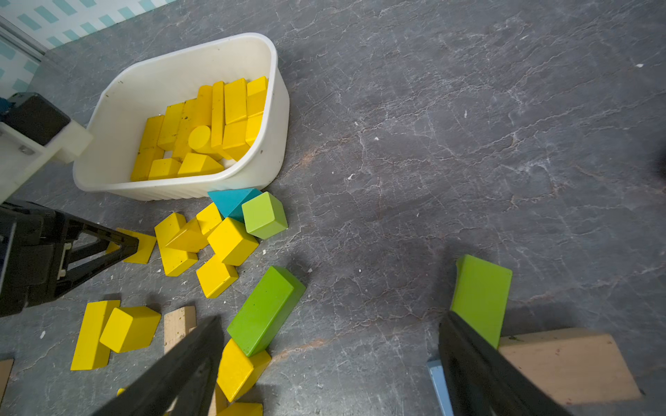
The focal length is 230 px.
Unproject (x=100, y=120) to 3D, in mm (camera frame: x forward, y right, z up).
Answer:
(285, -279, 92)

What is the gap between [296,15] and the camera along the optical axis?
1.159 feet

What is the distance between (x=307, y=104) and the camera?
28.7 cm

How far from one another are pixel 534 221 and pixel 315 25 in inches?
13.46

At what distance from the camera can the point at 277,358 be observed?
0.669 ft

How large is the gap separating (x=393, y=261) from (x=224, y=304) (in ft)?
0.557

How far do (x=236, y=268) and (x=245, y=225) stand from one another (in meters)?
0.043

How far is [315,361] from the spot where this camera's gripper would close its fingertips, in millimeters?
125

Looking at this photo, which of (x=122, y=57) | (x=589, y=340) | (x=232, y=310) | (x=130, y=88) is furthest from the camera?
(x=122, y=57)

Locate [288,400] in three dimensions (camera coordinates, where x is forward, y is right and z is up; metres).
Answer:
(0.191, -0.032, -0.152)

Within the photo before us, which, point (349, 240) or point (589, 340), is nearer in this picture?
point (589, 340)

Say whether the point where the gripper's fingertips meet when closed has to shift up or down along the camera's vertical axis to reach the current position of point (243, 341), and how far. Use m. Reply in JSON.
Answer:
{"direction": "down", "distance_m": 0.055}

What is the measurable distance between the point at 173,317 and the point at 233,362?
0.089 metres

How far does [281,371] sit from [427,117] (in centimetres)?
26.1

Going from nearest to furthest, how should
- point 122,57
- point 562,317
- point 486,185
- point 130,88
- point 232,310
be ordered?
point 562,317 → point 486,185 → point 232,310 → point 130,88 → point 122,57

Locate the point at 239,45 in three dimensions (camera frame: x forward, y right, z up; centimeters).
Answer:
(27.2, -10.2, 16.9)

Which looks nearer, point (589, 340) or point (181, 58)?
point (589, 340)

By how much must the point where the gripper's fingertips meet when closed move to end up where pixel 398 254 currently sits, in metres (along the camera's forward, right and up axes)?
(0.109, 0.061, 0.007)

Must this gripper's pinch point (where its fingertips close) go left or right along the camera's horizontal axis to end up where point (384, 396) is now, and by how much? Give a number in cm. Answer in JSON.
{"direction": "right", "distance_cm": 4.2}

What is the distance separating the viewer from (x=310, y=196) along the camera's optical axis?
24.5 cm

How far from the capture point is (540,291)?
0.170 m

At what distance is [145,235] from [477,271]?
0.332 m

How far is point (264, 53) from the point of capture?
256 millimetres

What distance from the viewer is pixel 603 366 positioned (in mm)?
129

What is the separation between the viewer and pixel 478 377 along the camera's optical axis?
0.071 m

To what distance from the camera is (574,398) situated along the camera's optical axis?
0.128 metres

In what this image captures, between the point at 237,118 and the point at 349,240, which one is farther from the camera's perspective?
the point at 237,118
